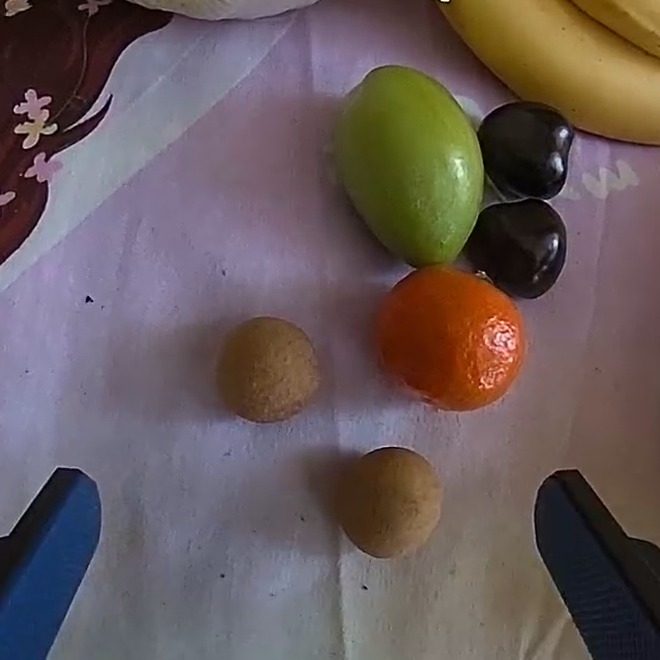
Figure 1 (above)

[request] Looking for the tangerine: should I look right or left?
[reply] Right
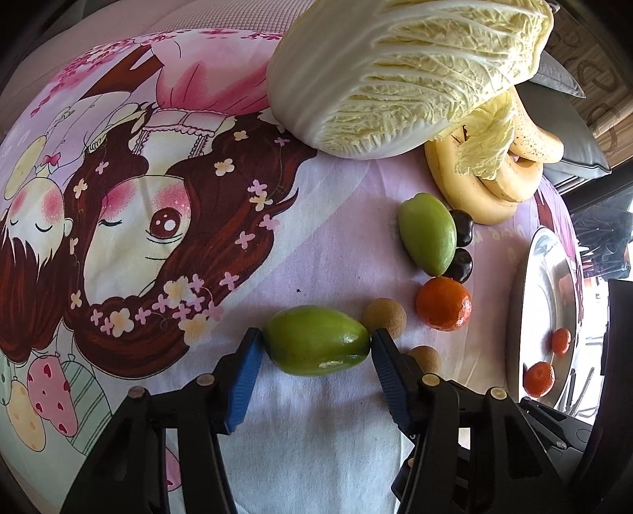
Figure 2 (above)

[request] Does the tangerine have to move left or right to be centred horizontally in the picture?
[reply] Left
